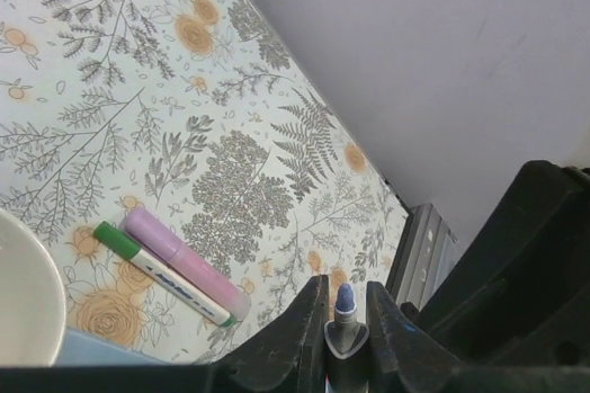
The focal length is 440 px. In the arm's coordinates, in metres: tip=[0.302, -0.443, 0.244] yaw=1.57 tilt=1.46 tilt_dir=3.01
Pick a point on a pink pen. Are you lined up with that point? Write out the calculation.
Pink pen: at (186, 262)
Where the gripper would land, going straight down: (84, 375)
Gap right in the image ~ 0.040 m
Gap up in the image ~ 0.086 m
Image right, in the arm's axes = (cos(yaw), sin(yaw)) = (cos(1.57), sin(1.57)) = (0.001, 1.000)
Image up, in the arm's axes = (-sin(yaw), cos(yaw)) = (-1.000, 0.001)
Move = gap right * image right + gap up * image up = 0.040 * (0.001, 1.000) + 0.086 * (-1.000, 0.001) = (-0.086, 0.040) m
Goal = tip + move = (0.302, -0.443) + (-0.086, 0.040) = (0.216, -0.403) m
Distance to move = sqrt((-0.086)**2 + 0.040**2) = 0.095 m
Lined up (within 0.02 m)? 0.095 >= 0.02, so no
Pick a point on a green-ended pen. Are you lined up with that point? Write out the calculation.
Green-ended pen: at (163, 275)
Where the gripper would land, going straight down: (84, 375)
Gap right in the image ~ 0.029 m
Gap up in the image ~ 0.075 m
Image right, in the arm's axes = (cos(yaw), sin(yaw)) = (cos(1.57), sin(1.57)) = (0.001, 1.000)
Image up, in the arm's axes = (-sin(yaw), cos(yaw)) = (-1.000, 0.001)
Move = gap right * image right + gap up * image up = 0.029 * (0.001, 1.000) + 0.075 * (-1.000, 0.001) = (-0.075, 0.029) m
Goal = tip + move = (0.302, -0.443) + (-0.075, 0.029) = (0.227, -0.414) m
Distance to move = sqrt((-0.075)**2 + 0.029**2) = 0.080 m
Lined up (within 0.02 m)? 0.080 >= 0.02, so no
